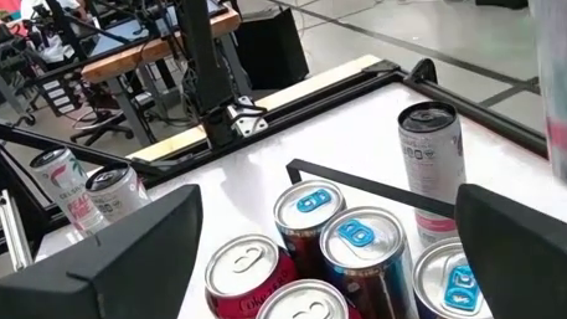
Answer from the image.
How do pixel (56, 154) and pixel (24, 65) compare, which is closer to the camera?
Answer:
pixel (56, 154)
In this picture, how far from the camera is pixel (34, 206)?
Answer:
approx. 0.719 m
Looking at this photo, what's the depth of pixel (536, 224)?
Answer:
approx. 0.087 m
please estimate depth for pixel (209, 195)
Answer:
approx. 0.674 m
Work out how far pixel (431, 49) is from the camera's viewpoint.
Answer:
approx. 2.896 m
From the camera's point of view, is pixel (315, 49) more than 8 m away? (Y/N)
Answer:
N
